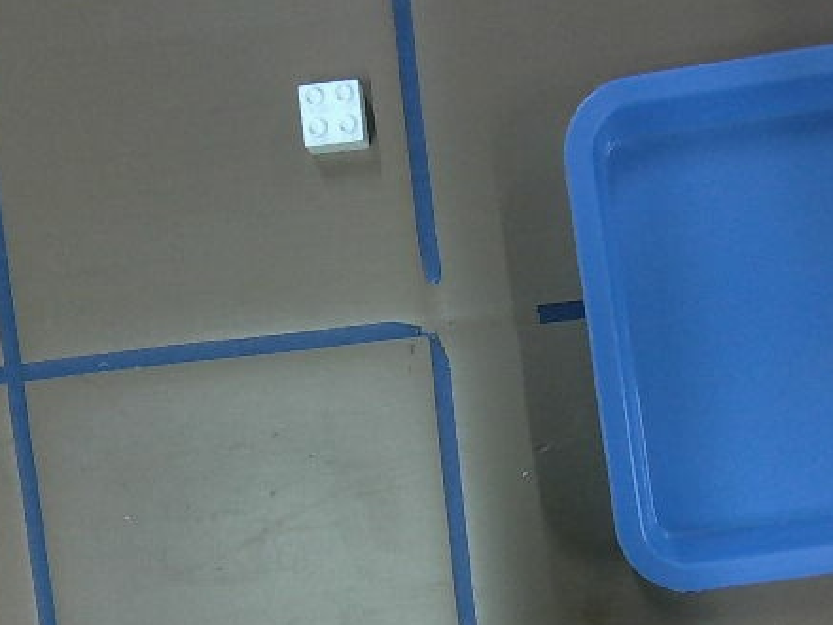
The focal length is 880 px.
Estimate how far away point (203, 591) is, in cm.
50.4
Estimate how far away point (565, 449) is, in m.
0.489
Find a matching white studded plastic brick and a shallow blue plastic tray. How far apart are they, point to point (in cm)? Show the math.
Matching white studded plastic brick: at (332, 105), depth ≈ 46.1 cm
Shallow blue plastic tray: at (820, 232), depth ≈ 47.2 cm
Offset across the image ≈ 26.9 cm
Depth offset = 47.2 - 46.1 = 1.1 cm
Straight-line distance = √(offset across the image² + depth offset²) = √(26.9² + 1.1²) = 26.9 cm
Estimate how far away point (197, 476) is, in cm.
49.9
